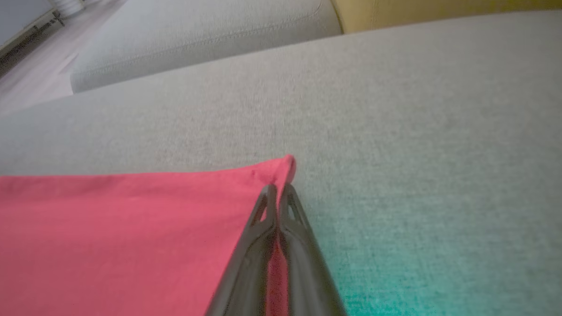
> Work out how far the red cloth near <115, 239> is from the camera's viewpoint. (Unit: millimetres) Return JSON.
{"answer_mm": 115}
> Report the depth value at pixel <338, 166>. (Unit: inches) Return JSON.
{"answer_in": 5.1}
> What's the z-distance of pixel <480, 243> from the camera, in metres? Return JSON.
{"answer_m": 0.093}
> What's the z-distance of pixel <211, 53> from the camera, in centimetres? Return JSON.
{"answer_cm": 41.5}
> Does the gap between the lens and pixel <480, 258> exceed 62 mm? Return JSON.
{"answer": true}
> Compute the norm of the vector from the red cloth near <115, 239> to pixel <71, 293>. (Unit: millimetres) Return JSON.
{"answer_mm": 30}
